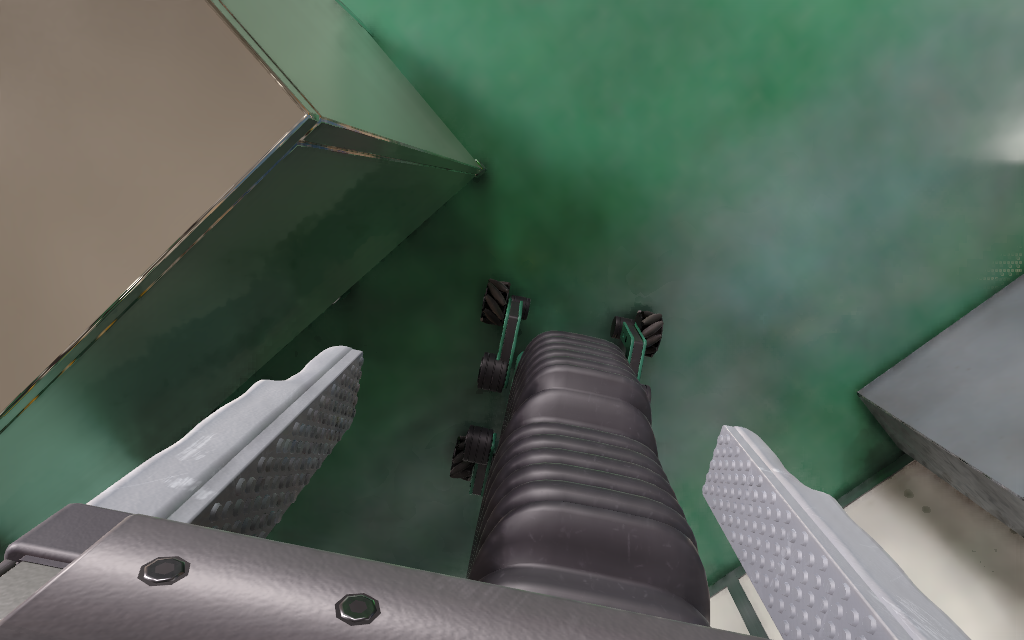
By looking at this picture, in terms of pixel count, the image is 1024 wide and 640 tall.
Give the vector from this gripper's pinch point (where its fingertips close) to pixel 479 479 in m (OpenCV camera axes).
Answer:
(-0.089, 0.369, 1.307)

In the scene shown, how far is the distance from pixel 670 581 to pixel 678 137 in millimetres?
1153

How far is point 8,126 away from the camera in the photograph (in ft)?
1.074

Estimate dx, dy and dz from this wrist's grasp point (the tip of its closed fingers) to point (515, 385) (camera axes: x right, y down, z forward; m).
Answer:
(0.000, 0.101, 1.016)

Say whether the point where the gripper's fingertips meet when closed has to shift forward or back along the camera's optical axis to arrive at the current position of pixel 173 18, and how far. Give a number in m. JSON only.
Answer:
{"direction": "forward", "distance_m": 0.129}

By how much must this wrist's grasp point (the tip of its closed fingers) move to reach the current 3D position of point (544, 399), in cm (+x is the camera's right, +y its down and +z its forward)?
(4.8, 10.3, 82.1)

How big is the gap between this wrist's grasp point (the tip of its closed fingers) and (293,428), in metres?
0.078

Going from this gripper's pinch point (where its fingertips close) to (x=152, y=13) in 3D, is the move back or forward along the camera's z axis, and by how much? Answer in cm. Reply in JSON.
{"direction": "forward", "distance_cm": 12.9}

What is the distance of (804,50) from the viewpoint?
4.821ft

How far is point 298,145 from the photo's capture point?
34.8 centimetres

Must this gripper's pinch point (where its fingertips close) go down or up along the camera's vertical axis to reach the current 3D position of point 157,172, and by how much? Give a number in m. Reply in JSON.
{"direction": "up", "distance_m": 0.114}

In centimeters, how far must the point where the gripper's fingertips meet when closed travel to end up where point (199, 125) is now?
26.6

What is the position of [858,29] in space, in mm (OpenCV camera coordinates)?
(851, -714, 1455)

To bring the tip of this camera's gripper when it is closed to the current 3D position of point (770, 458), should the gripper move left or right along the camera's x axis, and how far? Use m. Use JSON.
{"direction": "right", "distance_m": 0.062}

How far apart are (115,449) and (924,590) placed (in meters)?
1.652

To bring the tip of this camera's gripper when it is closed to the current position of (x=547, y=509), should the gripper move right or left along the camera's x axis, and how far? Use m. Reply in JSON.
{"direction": "right", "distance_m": 0.036}

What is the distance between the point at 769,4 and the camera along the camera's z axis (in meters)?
1.449

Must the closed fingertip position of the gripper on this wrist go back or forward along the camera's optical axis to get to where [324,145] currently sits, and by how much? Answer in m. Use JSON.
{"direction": "forward", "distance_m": 0.208}

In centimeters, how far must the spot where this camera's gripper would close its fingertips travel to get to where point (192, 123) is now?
26.9

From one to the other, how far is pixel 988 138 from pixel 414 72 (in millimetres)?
1467
